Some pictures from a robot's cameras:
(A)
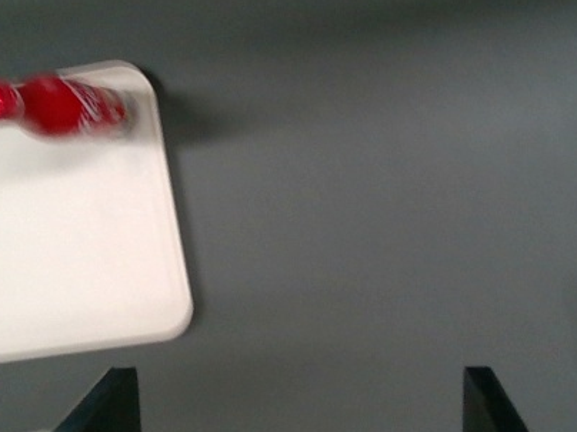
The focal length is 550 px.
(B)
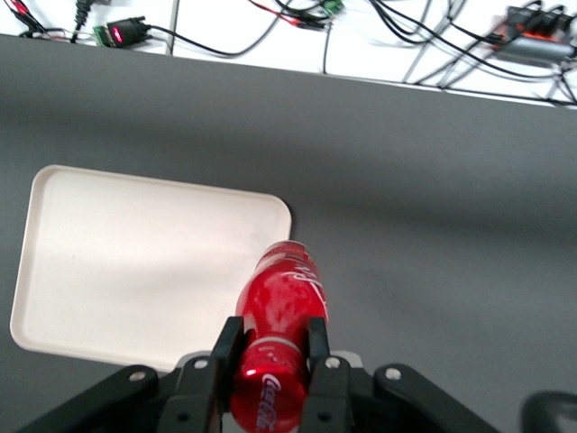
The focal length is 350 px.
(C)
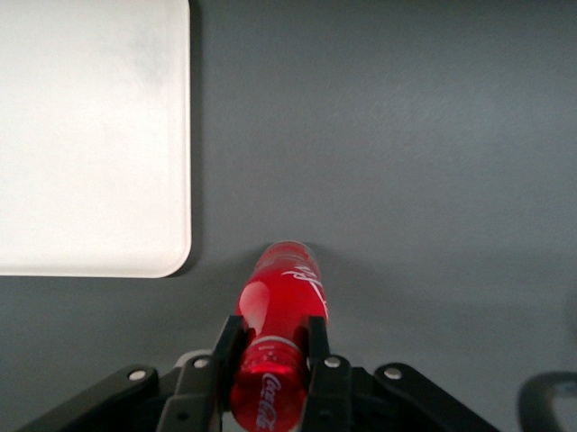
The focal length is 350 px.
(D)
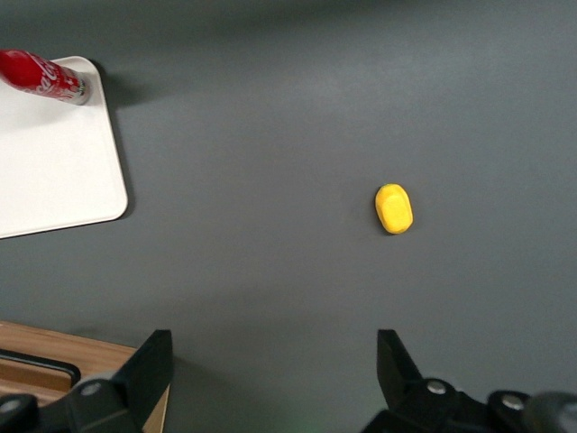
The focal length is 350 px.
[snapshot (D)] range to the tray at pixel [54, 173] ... 58.8cm.
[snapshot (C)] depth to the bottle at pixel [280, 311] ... 15.7cm.
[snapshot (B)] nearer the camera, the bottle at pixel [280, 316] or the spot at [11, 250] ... The bottle at pixel [280, 316].
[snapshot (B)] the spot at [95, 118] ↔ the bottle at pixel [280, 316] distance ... 49.7cm.
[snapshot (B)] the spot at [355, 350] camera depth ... 49.9cm.
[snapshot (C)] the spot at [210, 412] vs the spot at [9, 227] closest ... The spot at [210, 412].
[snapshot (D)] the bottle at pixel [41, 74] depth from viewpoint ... 45.7cm.
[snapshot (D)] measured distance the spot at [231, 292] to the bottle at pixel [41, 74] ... 42.2cm.
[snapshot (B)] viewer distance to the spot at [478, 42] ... 50.7cm.
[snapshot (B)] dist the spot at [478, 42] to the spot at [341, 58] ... 20.4cm.
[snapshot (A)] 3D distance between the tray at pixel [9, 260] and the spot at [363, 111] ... 38.4cm.
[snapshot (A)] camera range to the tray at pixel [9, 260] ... 57.6cm.
